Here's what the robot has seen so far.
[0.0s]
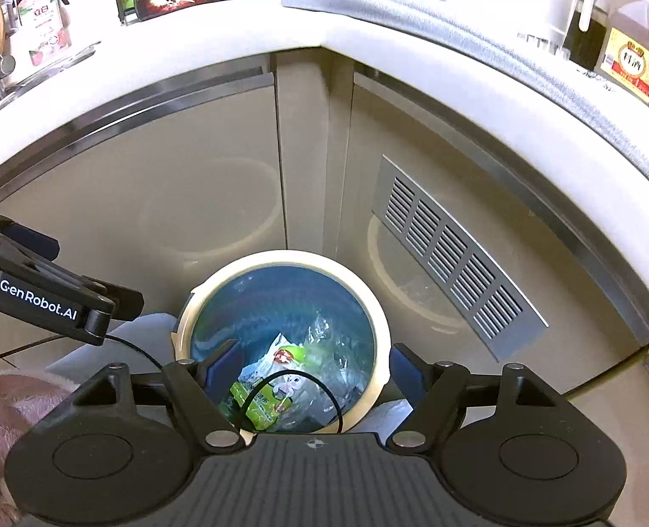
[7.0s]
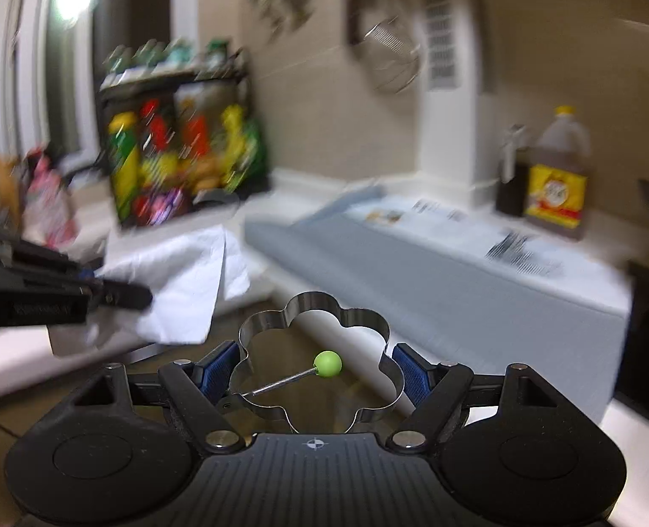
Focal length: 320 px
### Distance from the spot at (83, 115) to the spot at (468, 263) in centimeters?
103.3

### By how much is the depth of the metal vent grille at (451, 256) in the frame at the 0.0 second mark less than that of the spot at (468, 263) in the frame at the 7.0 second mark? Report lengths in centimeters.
10.1

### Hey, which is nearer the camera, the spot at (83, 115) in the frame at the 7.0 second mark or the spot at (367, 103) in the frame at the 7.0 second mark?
spot at (367, 103) in the frame at the 7.0 second mark

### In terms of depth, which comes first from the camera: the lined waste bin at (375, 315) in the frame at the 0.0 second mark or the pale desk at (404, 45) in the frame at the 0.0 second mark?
pale desk

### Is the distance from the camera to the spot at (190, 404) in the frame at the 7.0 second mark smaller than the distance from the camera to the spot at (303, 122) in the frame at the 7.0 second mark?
Yes.

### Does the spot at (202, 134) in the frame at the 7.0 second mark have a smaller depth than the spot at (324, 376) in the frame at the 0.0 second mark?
No.

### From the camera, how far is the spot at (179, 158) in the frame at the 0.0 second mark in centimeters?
30.1

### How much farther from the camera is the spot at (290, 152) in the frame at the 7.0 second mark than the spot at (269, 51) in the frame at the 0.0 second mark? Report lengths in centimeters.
46.0

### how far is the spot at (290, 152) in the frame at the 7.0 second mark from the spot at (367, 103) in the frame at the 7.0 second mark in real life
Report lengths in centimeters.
22.8

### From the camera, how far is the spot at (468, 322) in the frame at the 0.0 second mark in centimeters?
29.1

